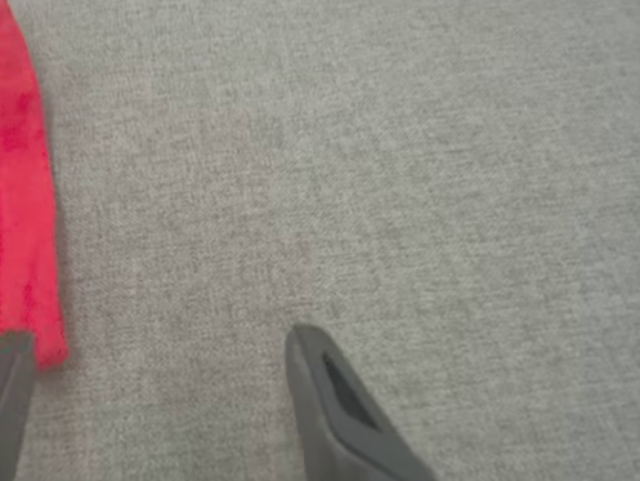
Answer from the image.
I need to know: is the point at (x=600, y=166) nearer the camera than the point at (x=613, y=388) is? nope
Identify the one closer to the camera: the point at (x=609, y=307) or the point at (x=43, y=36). the point at (x=609, y=307)
